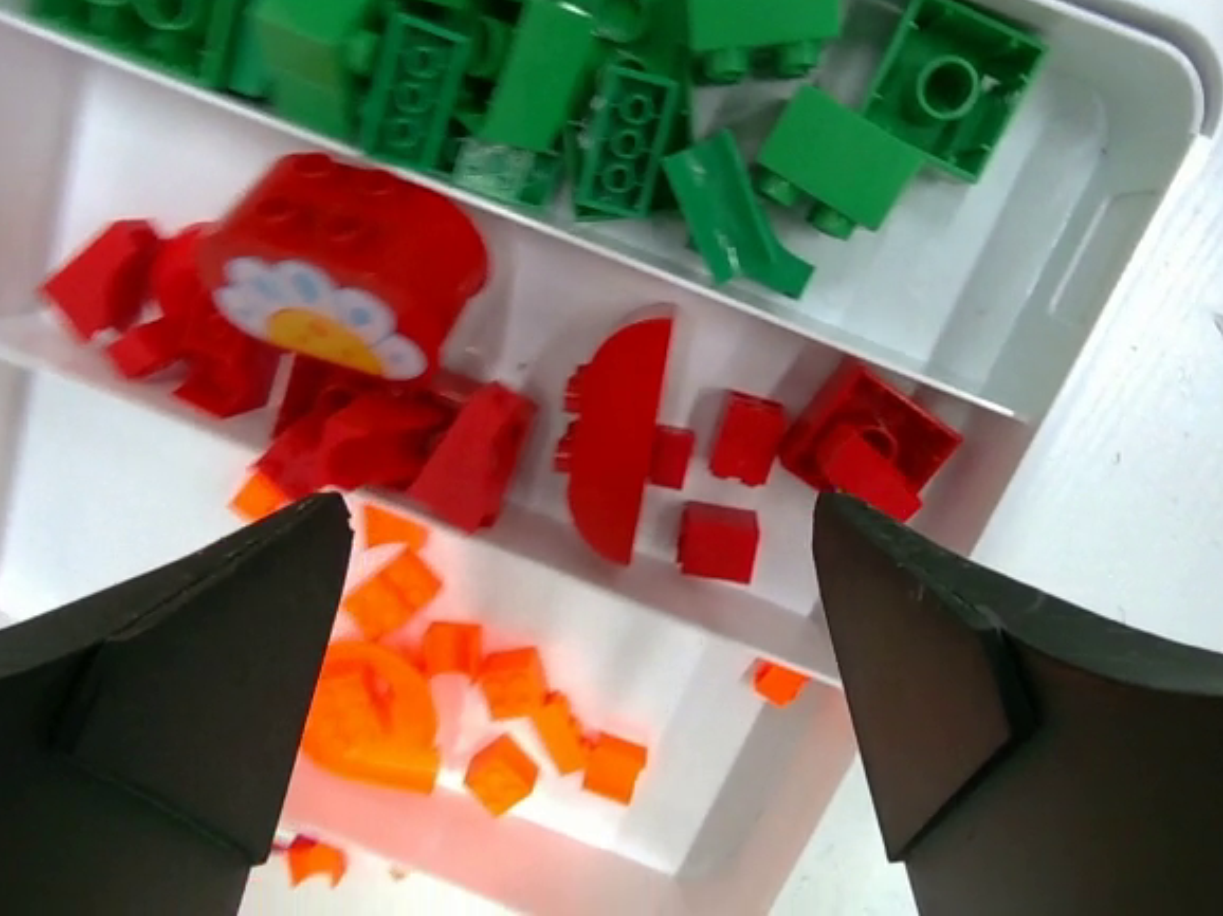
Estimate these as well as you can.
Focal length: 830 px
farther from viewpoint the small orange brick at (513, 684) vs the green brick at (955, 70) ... the small orange brick
